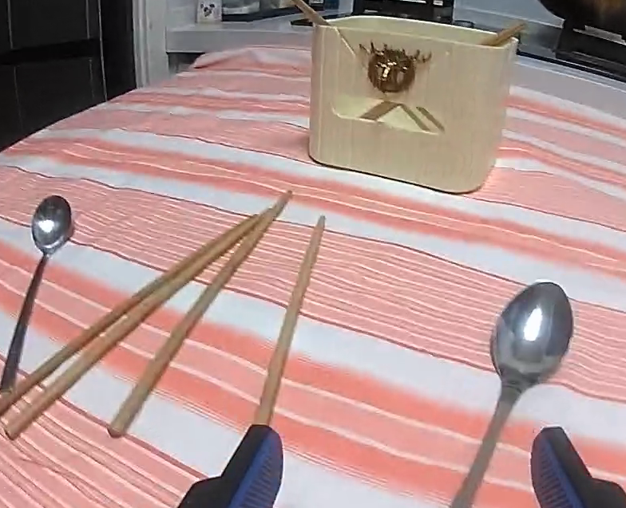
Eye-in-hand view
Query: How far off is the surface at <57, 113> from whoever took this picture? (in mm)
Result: 1133 millimeters
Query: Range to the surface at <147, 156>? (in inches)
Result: 18.3 inches
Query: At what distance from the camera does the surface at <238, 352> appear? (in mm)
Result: 238 millimeters
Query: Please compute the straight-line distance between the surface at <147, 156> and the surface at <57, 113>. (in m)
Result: 0.891 meters
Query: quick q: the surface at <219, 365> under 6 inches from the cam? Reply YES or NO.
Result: NO
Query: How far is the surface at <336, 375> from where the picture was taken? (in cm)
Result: 22.5 centimeters
